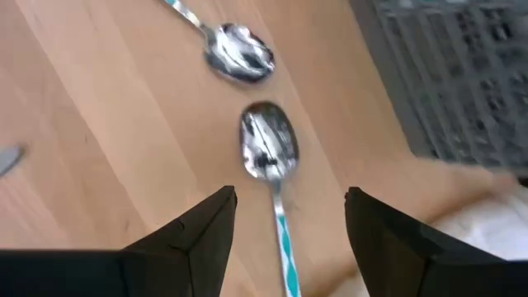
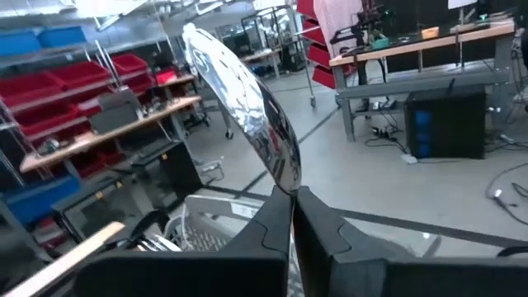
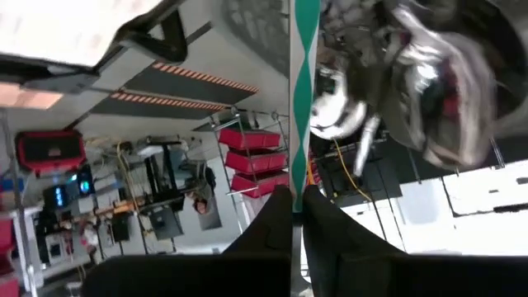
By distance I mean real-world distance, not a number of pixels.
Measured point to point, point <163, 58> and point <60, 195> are 165.3 inches apart.
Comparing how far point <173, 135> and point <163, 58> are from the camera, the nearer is point <163, 58>.
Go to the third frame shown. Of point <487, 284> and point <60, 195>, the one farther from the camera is point <60, 195>.
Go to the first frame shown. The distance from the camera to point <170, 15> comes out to 7.2 inches.
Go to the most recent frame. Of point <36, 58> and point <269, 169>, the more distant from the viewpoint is point <269, 169>.
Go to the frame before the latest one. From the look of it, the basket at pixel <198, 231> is 12.6 inches from the camera.
